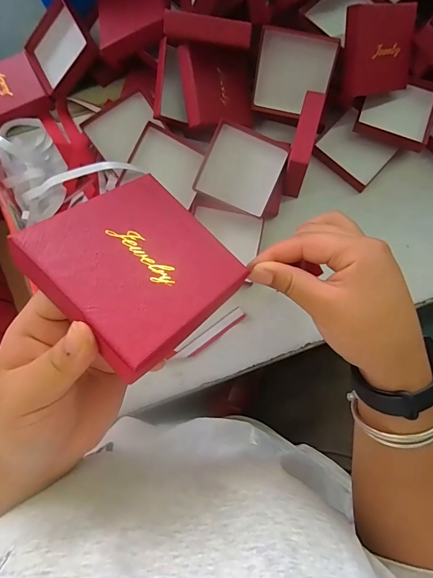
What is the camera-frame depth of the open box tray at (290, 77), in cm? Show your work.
Opposite edges: (302, 31), (285, 116)
Actual span parallel to the image plane ≈ 10.7 cm
Span in pixels = √((302 − 285)² + (116 − 31)²) = 87 px
Focal length ≈ 370 px
Distance from the camera = focal length × actual span ÷ span in pixels = 370 × 10.7 ÷ 87 = 45.5 cm
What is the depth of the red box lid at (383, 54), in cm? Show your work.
Opposite edges: (416, 3), (344, 104)
Actual span parallel to the image plane ≈ 14.5 cm
Span in pixels = √((416 − 344)² + (104 − 3)²) = 124 px
Distance from the camera = focal length × actual span ÷ span in pixels = 370 × 14.5 ÷ 124 = 43.3 cm
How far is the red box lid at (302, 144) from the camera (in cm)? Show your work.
Opposite edges: (317, 92), (288, 196)
Actual span parallel to the image plane ≈ 13.1 cm
Span in pixels = √((317 − 288)² + (196 − 92)²) = 108 px
Distance from the camera = focal length × actual span ÷ span in pixels = 370 × 13.1 ÷ 108 = 44.9 cm
